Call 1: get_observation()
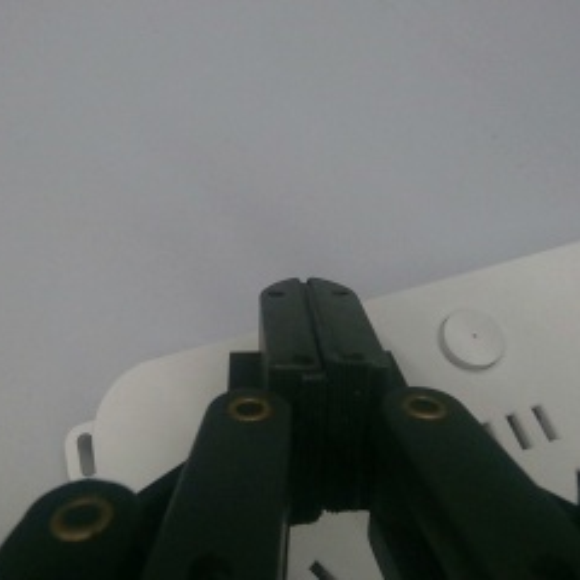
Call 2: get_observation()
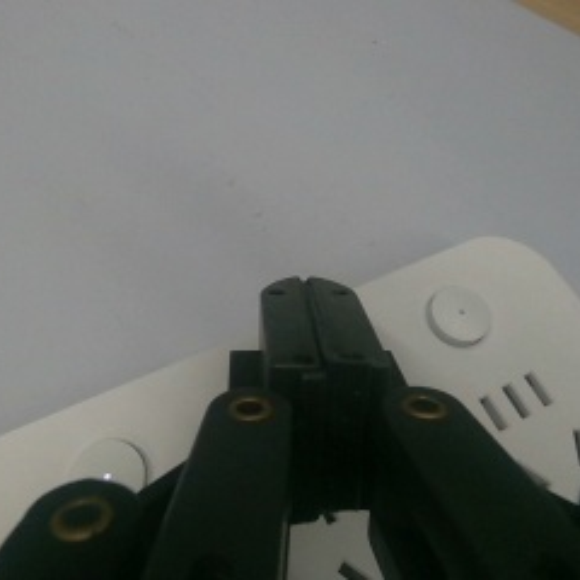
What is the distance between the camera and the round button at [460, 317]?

120 millimeters

